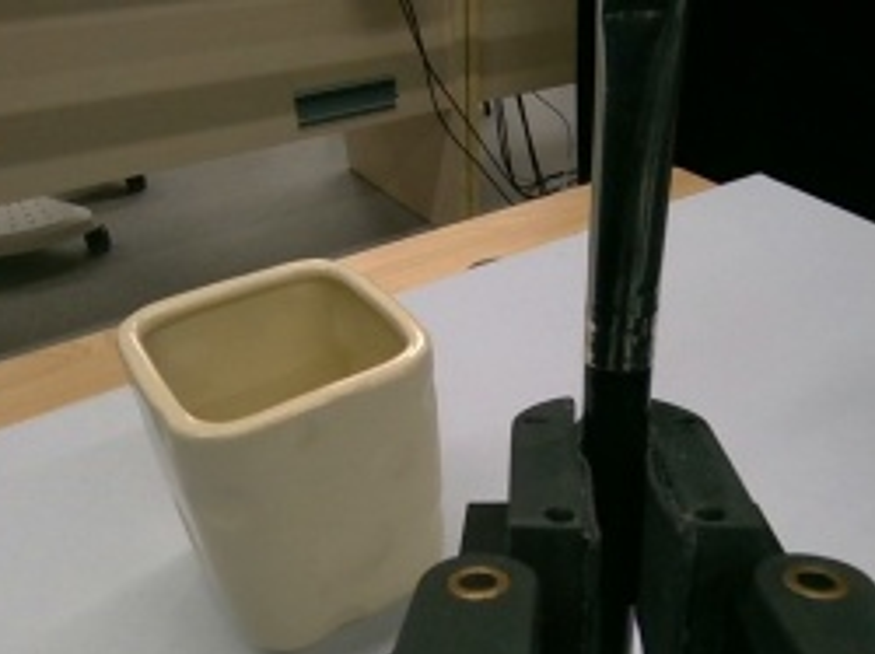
Question: gripper aperture needed for the cup? In meters, please.
Answer: 0.081

Question: real length of the cup? In meters, please.
Answer: 0.123

Question: Can you tell how far the rod is from the camera? In meters, please.
Answer: 0.070

